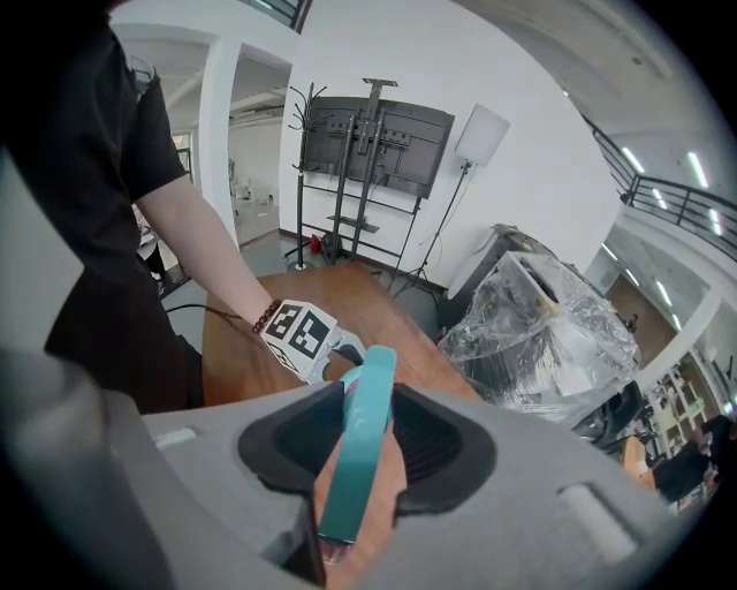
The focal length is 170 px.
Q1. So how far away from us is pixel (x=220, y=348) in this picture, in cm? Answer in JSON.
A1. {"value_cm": 34.2}

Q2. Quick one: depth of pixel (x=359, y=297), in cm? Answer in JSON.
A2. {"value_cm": 57.5}

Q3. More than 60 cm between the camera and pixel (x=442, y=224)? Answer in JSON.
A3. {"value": true}

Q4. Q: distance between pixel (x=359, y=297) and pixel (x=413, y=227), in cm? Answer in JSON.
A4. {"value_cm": 117.0}

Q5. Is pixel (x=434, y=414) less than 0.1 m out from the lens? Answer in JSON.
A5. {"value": true}

